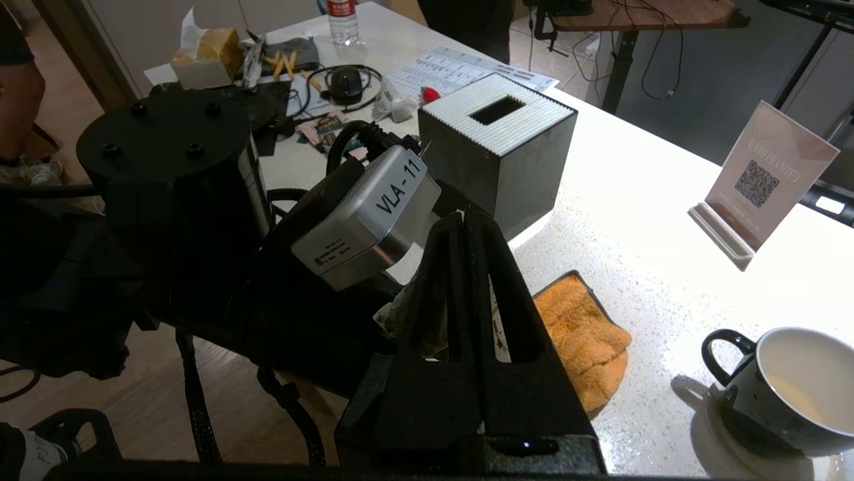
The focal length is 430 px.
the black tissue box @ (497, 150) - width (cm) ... 18.9
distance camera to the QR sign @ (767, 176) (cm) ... 49.0
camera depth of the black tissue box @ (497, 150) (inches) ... 17.8
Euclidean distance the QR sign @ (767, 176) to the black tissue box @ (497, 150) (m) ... 0.328
